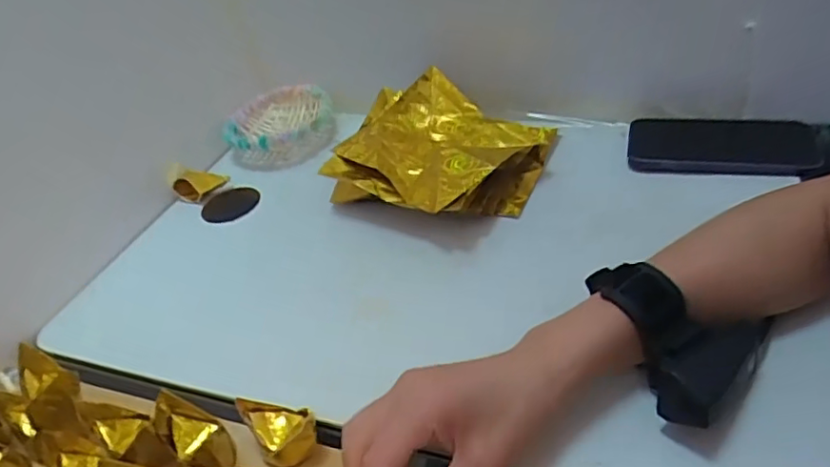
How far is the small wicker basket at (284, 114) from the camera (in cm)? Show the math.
Edge pixels: (224, 139), (329, 97)
Physical span ≈ 12.8 cm
Span in pixels = √((329 − 224)² + (139 − 97)²) = 113 px
Focal length ≈ 600 px
Depth = focal length × physical span / span in pixels = 600 × 12.8 / 113 = 68.0 cm
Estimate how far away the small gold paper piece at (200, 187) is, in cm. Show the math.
Edge pixels: (177, 174), (226, 183)
Physical span ≈ 5.0 cm
Span in pixels = √((226 − 177)² + (183 − 174)²) = 50 px
Depth = focal length × physical span / span in pixels = 600 × 5.0 / 50 = 60.0 cm
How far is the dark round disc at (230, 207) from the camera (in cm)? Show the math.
Edge pixels: (201, 217), (260, 193)
Physical span ≈ 6.3 cm
Span in pixels = √((260 − 201)² + (217 − 193)²) = 64 px
Depth = focal length × physical span / span in pixels = 600 × 6.3 / 64 = 59.1 cm
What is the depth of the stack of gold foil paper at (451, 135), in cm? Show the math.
Edge pixels: (336, 145), (555, 144)
Physical span ≈ 19.9 cm
Span in pixels = √((555 − 336)² + (145 − 144)²) = 219 px
Depth = focal length × physical span / span in pixels = 600 × 19.9 / 219 = 54.5 cm
